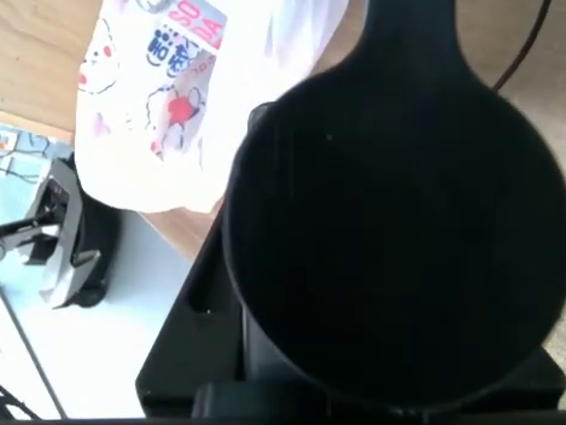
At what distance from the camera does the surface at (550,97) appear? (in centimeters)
approx. 25.4 centimeters

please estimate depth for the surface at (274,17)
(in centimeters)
approx. 33.9 centimeters

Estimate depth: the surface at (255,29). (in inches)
approx. 13.0 inches

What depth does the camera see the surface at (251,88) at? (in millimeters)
approx. 355 millimeters

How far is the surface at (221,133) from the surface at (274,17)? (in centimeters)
approx. 11.1 centimeters

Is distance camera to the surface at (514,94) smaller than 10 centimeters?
no

